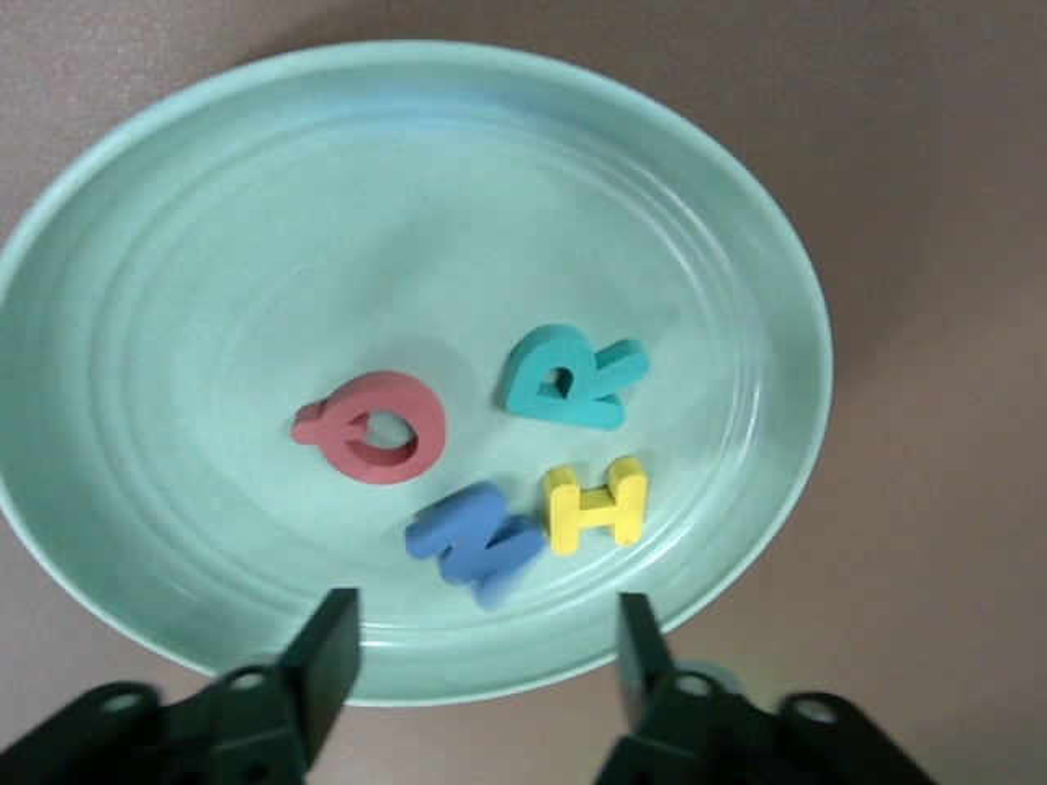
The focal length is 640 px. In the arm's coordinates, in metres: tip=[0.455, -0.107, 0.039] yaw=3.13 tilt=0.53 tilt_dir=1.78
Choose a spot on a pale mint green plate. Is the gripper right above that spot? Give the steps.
Pale mint green plate: pixel (324, 216)
Where the gripper would land: (479, 537)
Gap right in the image ≈ -0.027 m
Gap up in the image ≈ 0.100 m
Image right, in the arm's axes = (cos(yaw), sin(yaw)) = (cos(3.13), sin(3.13)) = (-1.000, 0.012)
Image up, in the arm's axes = (-sin(yaw), cos(yaw)) = (-0.012, -1.000)
Move = gap right · image right + gap up · image up = -0.027 · (-1.000, 0.012) + 0.100 · (-0.012, -1.000) = (0.026, -0.100) m
Goal = tip + move = (0.455, -0.107) + (0.026, -0.100) = (0.481, -0.207) m
Length of the move = √(0.026² + (-0.100)²) = 0.103 m
Lined up (within 0.02 m)? 0.103 ≥ 0.02, so no
